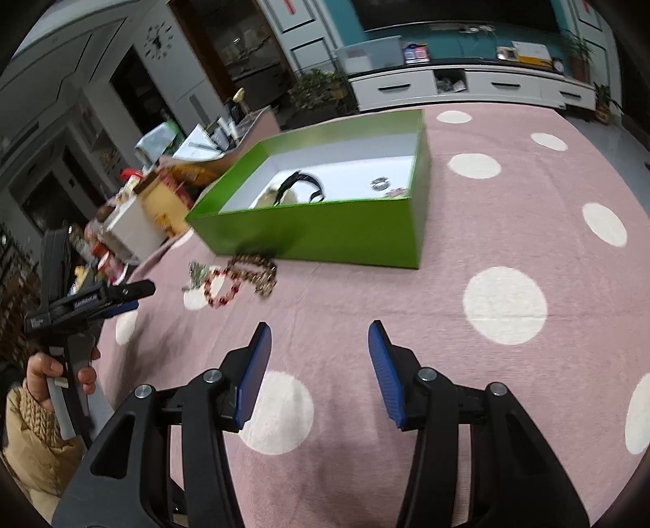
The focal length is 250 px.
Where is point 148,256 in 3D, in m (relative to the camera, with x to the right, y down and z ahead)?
(-0.368, -0.016, 0.438)

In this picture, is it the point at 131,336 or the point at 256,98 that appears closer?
the point at 131,336

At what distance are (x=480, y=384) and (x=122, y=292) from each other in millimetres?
306

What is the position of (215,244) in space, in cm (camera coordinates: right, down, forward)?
(-13.9, -2.6, 30.8)

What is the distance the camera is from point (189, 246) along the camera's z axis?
0.39 metres

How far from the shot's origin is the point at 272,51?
9.228ft

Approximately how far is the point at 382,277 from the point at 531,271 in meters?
0.14

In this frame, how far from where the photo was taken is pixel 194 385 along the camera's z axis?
66 mm

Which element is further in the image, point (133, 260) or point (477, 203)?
point (133, 260)

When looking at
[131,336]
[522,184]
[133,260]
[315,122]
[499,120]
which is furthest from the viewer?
[315,122]

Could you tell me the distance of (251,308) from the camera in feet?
0.80

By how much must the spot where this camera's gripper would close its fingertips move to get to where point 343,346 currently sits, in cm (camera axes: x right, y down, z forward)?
(1.6, 2.6, 5.4)

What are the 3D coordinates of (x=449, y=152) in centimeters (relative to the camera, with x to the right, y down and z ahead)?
(18.4, -16.1, 30.1)

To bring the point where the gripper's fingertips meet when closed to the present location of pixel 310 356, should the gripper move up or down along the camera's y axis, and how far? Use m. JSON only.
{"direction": "down", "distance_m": 0.037}

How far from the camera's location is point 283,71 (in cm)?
301.4

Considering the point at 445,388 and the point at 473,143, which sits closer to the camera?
the point at 445,388

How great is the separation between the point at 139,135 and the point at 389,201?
415.6 cm

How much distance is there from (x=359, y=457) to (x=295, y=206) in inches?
7.51

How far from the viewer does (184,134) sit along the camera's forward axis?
2579 mm

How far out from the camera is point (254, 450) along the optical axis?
146mm

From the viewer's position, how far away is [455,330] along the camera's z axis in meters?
0.16

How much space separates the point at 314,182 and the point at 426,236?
128 millimetres

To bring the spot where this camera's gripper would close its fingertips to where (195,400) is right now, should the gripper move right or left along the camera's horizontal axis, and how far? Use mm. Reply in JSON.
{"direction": "left", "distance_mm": 39}

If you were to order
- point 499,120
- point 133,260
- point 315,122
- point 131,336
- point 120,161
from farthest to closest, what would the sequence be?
point 120,161 → point 315,122 → point 133,260 → point 499,120 → point 131,336

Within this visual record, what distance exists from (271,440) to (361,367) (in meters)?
0.09

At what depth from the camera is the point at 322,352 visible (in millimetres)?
186

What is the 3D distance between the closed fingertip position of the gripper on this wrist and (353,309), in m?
0.08
